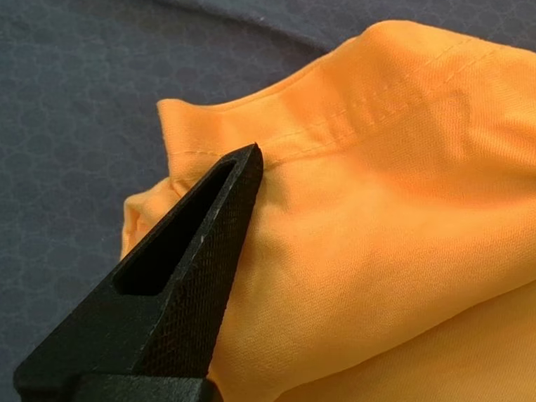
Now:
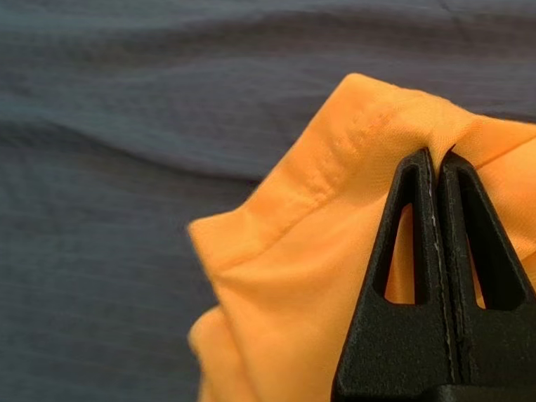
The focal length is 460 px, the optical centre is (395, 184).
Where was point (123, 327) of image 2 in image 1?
[58, 166]
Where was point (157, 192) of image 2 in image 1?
[110, 16]
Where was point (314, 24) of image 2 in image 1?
out of view
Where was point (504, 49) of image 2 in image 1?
out of view
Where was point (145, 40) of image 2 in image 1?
out of view
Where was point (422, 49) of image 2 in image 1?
out of view
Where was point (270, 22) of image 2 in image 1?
out of view
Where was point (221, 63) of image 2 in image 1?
out of view
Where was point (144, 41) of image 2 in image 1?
out of view
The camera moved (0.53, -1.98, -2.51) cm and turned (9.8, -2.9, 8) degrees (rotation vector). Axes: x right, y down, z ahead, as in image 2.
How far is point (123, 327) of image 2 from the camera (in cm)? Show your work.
Same point in image 1: (58, 166)
Lens distortion: small
Without the rotation = (58, 166) rotated by (-9.8, 2.9, -8) degrees = (94, 289)
Shift in y = 289 - 327 = -38 px
Pixels from centre = 289 - 184 = 105 px
Depth = (focal length * move down - pixels from centre * move ahead) / shift = (460 * (-1.98) - 105 * (-2.51)) / (-38) = (-910.8 - (-263.55)) / (-38) = -647.25 / (-38) = 17.0 cm
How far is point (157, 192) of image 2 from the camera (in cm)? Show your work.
Same point in image 1: (110, 16)
Lens distortion: small
Without the rotation = (110, 16) rotated by (-9.8, 2.9, -8) degrees = (137, 140)
Shift in y = 140 - 192 = -52 px
Pixels from centre = 140 - 184 = -44 px
Depth = (focal length * move down - pixels from centre * move ahead) / shift = (460 * (-1.98) - (-44) * (-2.51)) / (-52) = (-910.8 - 110.44) / (-52) = -1021.24 / (-52) = 19.6 cm
